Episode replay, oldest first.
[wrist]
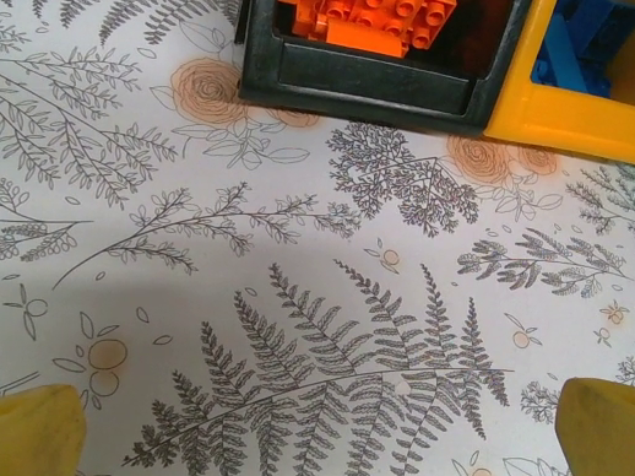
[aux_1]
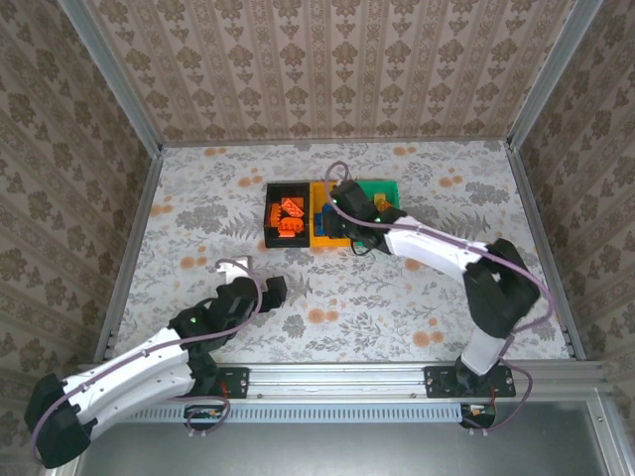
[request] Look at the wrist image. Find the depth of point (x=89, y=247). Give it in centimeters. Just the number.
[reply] 18.3
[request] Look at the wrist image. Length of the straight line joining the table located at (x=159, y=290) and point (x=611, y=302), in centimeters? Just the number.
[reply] 22.8
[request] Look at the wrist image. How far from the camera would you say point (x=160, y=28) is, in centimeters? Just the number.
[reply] 23.4
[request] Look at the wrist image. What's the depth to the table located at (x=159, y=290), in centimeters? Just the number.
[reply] 18.5
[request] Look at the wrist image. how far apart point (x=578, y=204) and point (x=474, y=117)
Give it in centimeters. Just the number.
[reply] 9.8
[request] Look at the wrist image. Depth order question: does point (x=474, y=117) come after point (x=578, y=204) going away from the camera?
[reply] no
